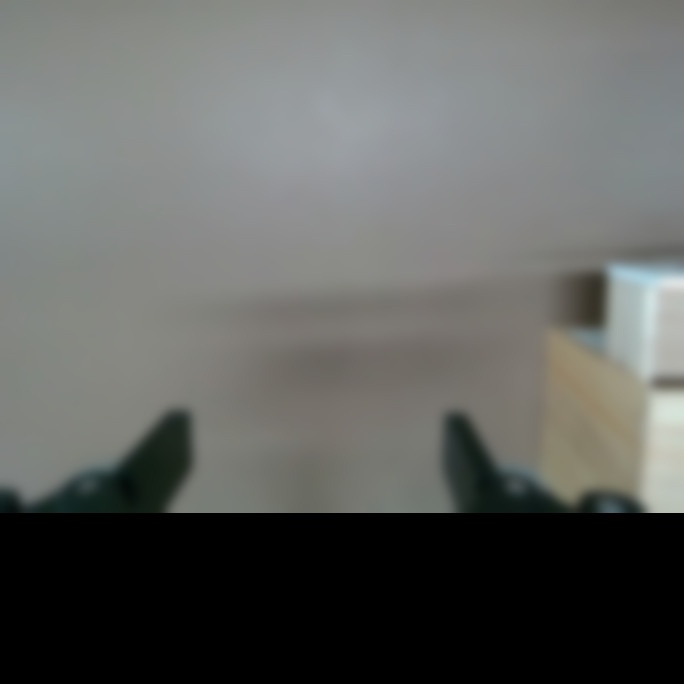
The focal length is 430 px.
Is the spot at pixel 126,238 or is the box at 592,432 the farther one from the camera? The spot at pixel 126,238
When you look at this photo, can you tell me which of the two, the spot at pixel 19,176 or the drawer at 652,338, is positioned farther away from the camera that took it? The spot at pixel 19,176
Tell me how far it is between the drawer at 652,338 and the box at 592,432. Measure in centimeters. 13.5 cm
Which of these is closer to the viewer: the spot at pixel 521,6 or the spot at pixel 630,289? The spot at pixel 630,289
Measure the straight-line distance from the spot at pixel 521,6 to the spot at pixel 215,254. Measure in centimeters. 49.2 cm
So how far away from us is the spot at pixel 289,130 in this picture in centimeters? 54.4 cm
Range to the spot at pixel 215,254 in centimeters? 57.2 cm
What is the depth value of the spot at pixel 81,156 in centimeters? 55.5 cm
